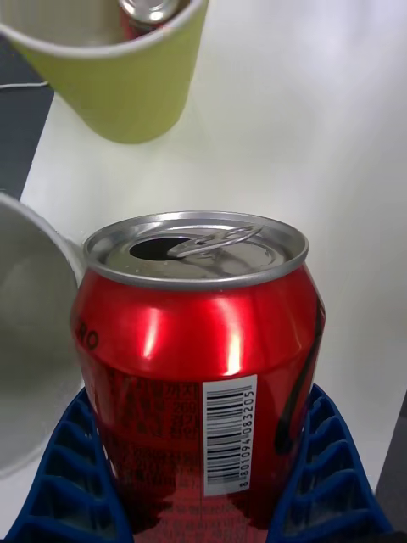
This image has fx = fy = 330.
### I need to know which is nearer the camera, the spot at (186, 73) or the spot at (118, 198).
the spot at (186, 73)

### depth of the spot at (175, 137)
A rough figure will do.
around 47 cm

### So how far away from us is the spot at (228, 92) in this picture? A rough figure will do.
around 47 cm

